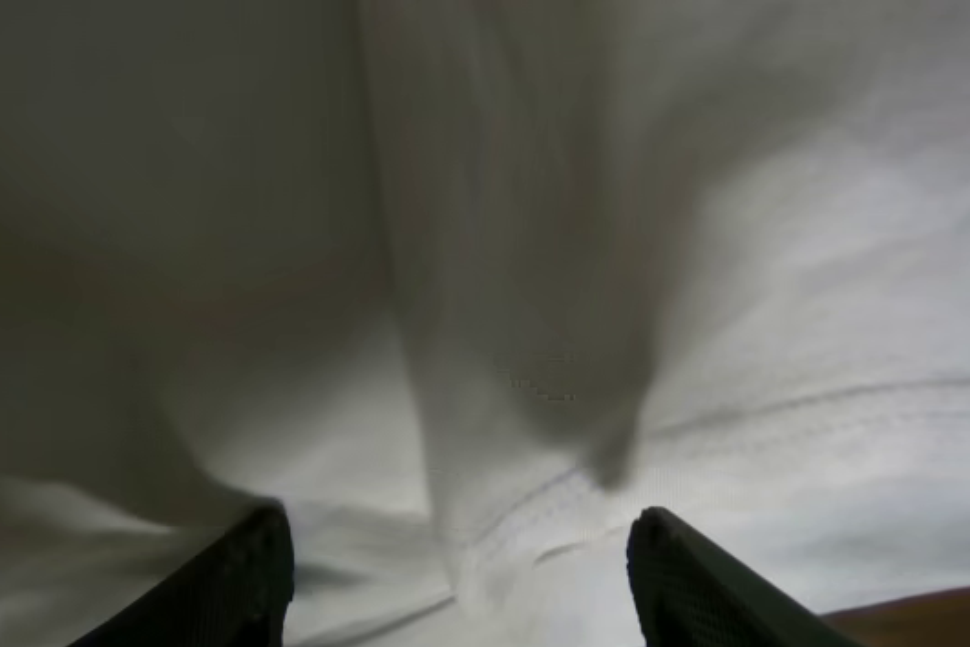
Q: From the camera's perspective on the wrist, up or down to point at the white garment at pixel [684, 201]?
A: up
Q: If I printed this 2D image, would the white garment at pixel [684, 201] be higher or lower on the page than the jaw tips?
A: higher
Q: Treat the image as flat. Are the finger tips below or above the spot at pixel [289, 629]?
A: above
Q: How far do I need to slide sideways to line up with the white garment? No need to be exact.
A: right by 4 cm
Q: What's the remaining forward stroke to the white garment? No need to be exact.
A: 2 cm
